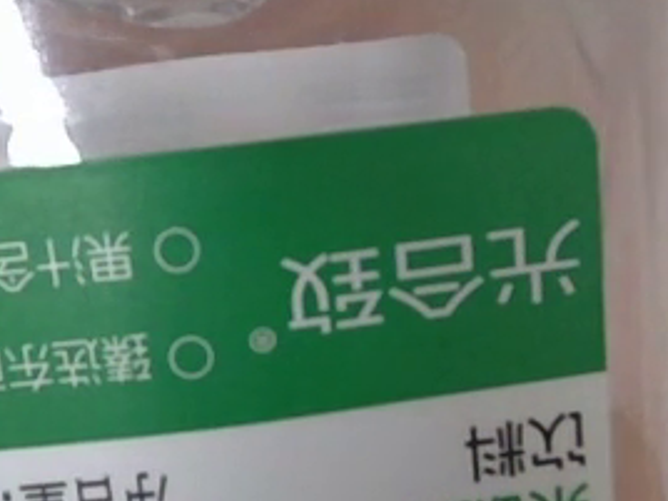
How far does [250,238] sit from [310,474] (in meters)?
0.016

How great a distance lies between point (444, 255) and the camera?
0.062 metres

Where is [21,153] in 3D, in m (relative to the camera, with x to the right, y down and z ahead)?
(-0.021, -0.006, 0.063)

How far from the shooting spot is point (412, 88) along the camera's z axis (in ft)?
0.209

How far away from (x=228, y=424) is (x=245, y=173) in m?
0.016

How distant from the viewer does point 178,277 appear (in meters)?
0.061

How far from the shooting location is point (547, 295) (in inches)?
2.46

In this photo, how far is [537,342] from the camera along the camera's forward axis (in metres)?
0.063

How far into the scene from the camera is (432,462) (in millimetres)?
63

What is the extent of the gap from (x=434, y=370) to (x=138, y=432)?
0.063 feet

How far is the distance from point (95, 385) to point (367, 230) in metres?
0.020

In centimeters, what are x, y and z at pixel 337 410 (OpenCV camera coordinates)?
(0.0, 1.0, 6.2)

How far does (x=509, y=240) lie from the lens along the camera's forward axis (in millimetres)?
62

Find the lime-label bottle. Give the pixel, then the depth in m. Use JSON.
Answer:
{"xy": [228, 424], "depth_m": 0.061}

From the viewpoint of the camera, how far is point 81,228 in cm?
6.0
